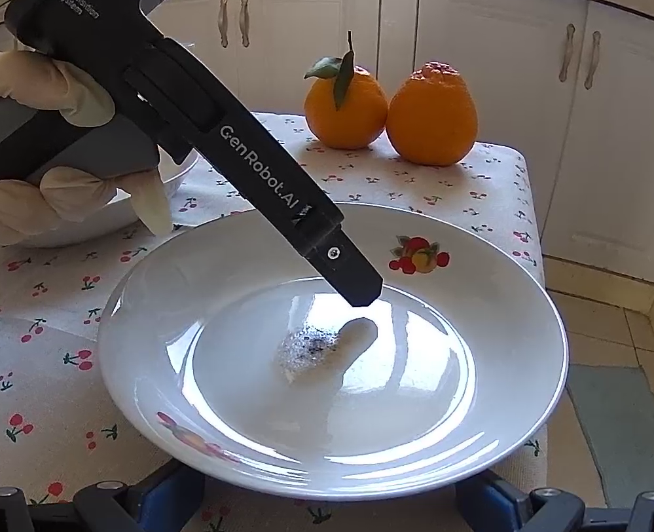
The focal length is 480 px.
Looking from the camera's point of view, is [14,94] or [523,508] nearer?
[523,508]

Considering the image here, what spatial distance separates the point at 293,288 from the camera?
21.1cm

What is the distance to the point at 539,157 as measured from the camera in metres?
1.090

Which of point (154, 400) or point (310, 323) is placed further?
point (310, 323)

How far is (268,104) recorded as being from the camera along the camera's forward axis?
124.6cm

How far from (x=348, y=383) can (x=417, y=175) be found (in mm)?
273

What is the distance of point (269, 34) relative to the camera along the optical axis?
1146 mm

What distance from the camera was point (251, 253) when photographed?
0.215 meters

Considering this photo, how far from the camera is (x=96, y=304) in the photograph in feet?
0.780

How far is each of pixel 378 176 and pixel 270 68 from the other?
0.932 m

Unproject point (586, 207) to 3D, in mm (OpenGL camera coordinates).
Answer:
(648, 170, -1106)

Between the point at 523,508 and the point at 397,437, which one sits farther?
the point at 397,437

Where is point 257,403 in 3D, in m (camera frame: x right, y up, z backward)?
(-0.023, -0.045, -0.157)

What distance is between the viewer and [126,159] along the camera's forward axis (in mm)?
162

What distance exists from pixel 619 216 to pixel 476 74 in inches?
19.73

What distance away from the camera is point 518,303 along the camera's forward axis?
17.9cm

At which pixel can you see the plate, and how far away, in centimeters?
(414, 424), 14.9 centimeters

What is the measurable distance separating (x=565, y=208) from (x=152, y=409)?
1209mm
